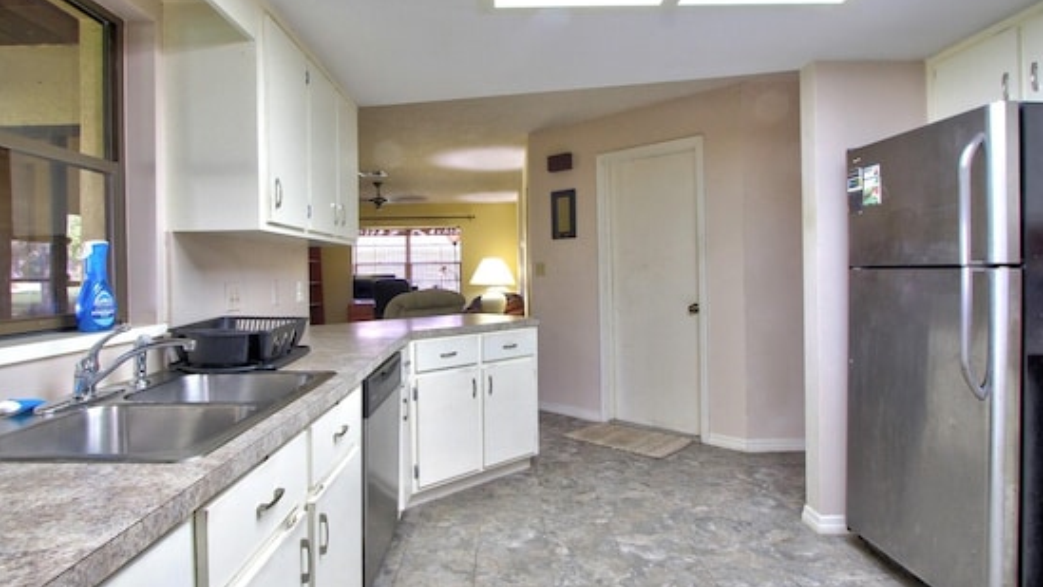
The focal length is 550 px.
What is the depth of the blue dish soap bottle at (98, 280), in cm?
145.9
